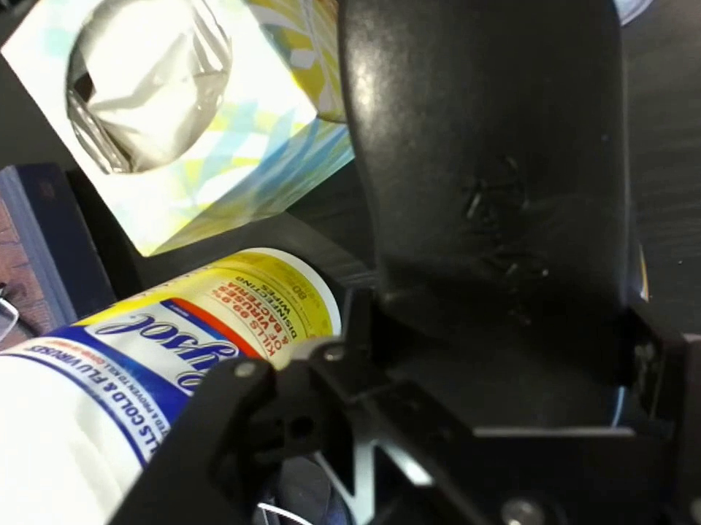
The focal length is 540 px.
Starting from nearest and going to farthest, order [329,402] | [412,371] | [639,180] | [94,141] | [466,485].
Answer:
[466,485], [329,402], [412,371], [94,141], [639,180]

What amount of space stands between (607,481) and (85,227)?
16.66 inches

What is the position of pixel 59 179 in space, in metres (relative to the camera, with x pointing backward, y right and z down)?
(-0.414, -0.213, -0.062)

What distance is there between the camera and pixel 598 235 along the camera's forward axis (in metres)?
0.127

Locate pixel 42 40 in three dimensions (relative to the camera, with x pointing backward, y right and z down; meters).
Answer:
(-0.241, -0.131, -0.095)

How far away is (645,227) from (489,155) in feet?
0.666

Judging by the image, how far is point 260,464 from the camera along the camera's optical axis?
0.114 m

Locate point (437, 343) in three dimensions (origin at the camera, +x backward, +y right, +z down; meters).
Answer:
(-0.141, 0.023, 0.022)

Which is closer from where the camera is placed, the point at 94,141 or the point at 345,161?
the point at 94,141

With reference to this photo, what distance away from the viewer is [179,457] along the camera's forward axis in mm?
91

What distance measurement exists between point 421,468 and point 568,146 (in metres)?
0.082

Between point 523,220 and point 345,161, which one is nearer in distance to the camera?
point 523,220

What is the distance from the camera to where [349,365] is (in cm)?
11.7

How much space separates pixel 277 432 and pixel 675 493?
0.244 feet

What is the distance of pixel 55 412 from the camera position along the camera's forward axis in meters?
0.198

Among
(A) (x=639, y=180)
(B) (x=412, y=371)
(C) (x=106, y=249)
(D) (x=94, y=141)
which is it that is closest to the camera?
(B) (x=412, y=371)

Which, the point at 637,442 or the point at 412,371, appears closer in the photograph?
the point at 637,442

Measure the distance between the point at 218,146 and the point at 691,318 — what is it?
263mm

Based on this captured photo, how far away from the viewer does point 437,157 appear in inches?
5.01

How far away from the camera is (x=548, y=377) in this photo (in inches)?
5.45

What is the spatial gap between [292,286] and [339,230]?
0.160ft

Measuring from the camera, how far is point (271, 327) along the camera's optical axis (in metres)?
0.298

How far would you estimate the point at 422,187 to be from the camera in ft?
0.428
